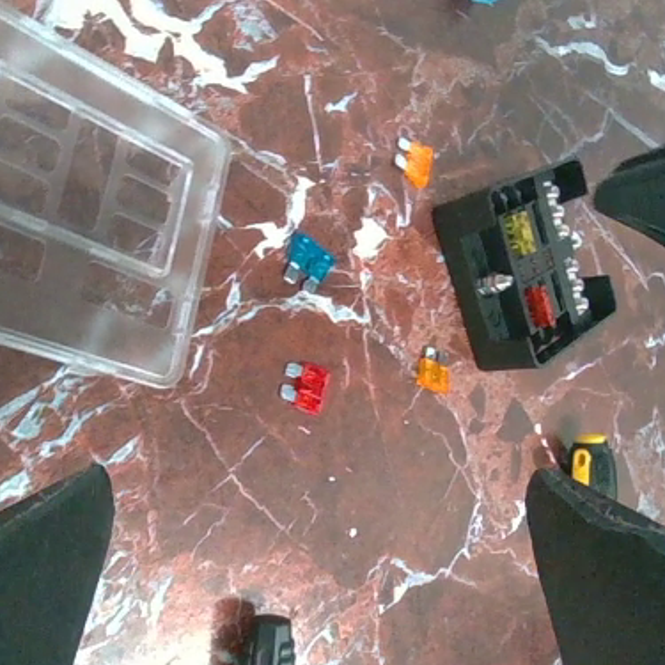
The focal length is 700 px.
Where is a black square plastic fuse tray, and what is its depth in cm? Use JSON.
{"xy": [527, 268], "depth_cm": 32.6}
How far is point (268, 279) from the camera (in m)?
0.259
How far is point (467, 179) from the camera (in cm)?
34.0
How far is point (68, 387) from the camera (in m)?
0.209
